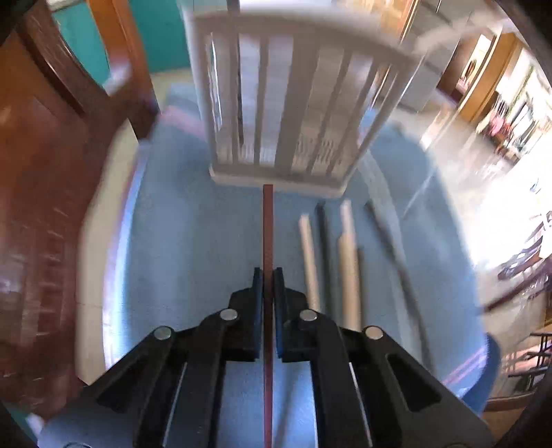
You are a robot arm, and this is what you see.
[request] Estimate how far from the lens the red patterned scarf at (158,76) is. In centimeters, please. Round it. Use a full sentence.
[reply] I'd need a view that shows the red patterned scarf, and this one doesn't.
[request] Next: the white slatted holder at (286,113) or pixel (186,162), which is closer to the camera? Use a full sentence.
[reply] Between the white slatted holder at (286,113) and pixel (186,162), the one closer to the camera is the white slatted holder at (286,113).
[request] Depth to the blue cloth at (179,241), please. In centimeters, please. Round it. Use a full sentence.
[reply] Seen from the camera, the blue cloth at (179,241) lies at a depth of 16 centimetres.
